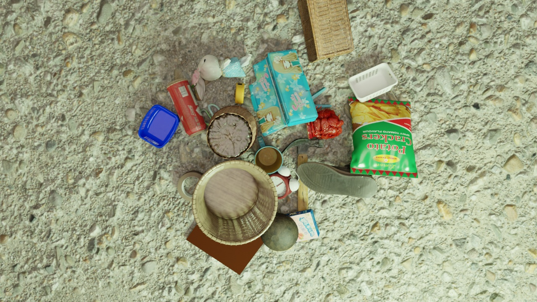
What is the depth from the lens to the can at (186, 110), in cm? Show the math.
Opposite edges: (175, 80), (198, 133)
Actual size parallel to the image plane ≈ 17.4 cm
Size in the image = sqrt((198 - 175)^2 + (133 - 80)^2) = 58 px
Focal length ≈ 380 px
Depth = focal length * actual size / size in the image = 380 * 17.4 / 58 = 114.0 cm
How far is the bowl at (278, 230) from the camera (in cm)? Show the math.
Opposite edges: (292, 218), (270, 249)
Actual size parallel to the image plane ≈ 11.5 cm
Size in the image = sqrt((292 - 270)^2 + (249 - 218)^2) = 38 px
Depth = focal length * actual size / size in the image = 380 * 11.5 / 38 = 115.0 cm
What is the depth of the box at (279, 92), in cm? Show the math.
Opposite edges: (269, 52), (292, 125)
Actual size parallel to the image plane ≈ 22.5 cm
Size in the image = sqrt((292 - 269)^2 + (125 - 52)^2) = 77 px
Depth = focal length * actual size / size in the image = 380 * 22.5 / 77 = 111.0 cm
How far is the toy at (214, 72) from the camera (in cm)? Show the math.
Opposite edges: (192, 85), (251, 54)
Actual size parallel to the image plane ≈ 19.5 cm
Size in the image = sqrt((251 - 192)^2 + (85 - 54)^2) = 67 px
Depth = focal length * actual size / size in the image = 380 * 19.5 / 67 = 110.6 cm
